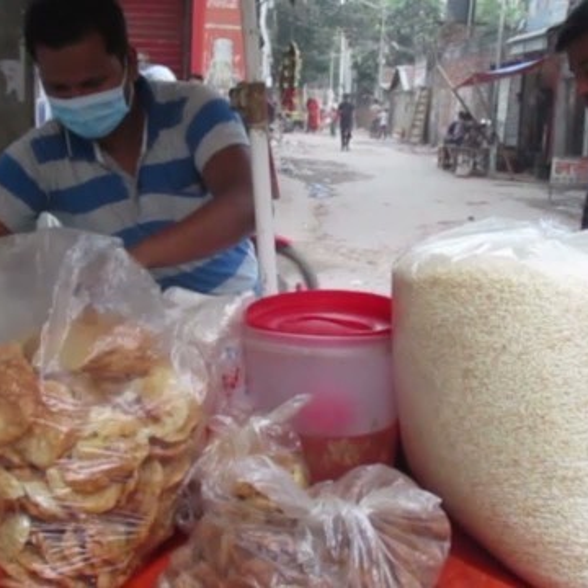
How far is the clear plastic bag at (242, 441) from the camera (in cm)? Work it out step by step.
Edge pixels: (309, 394), (180, 530)
Actual size ≈ 22.3 cm
Size in the image = √((309 - 180)² + (530 - 394)²) = 187 px
Focal length ≈ 920 px
Depth = focal length × actual size / size in the image = 920 × 22.3 / 187 = 109.7 cm
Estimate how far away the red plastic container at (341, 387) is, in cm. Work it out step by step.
Edge pixels: (320, 289), (320, 481)
Actual size ≈ 24.0 cm
Size in the image = 481 - 289 = 192 px
Depth = focal length × actual size / size in the image = 920 × 24.0 / 192 = 115.0 cm
